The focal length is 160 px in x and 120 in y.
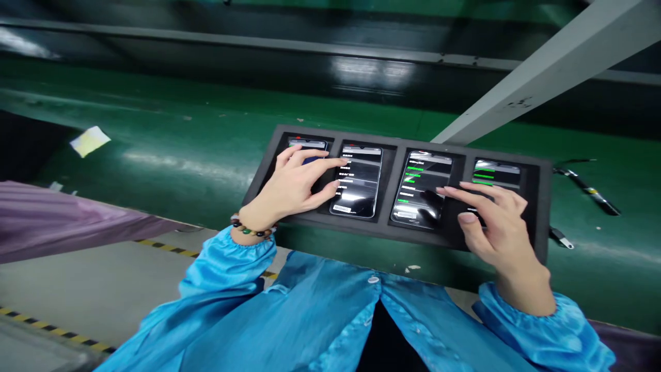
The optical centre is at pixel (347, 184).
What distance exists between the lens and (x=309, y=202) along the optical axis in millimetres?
233

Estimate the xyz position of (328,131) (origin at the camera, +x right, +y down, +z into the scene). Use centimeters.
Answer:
(-3.7, -13.7, 31.1)

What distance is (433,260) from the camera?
0.329m

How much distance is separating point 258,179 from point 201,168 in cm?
24.7

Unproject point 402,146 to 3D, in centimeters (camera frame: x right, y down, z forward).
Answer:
(9.8, -9.1, 28.8)

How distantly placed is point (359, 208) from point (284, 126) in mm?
251

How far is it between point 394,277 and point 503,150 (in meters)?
0.489

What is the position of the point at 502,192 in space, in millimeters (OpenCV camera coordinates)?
(205, 14, 212)

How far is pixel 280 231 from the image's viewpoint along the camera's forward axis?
35.3 cm

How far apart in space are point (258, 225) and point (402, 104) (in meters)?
0.485

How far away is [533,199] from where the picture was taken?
25.7cm

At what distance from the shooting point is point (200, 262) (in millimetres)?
246

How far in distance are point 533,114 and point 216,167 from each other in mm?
809

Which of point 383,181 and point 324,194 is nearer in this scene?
point 324,194

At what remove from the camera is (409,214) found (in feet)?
0.890

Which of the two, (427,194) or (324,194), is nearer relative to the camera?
(324,194)

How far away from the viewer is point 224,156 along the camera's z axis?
16.46 inches

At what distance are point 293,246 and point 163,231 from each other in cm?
153.3

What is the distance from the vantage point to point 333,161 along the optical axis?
0.233m

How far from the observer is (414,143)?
0.289 m
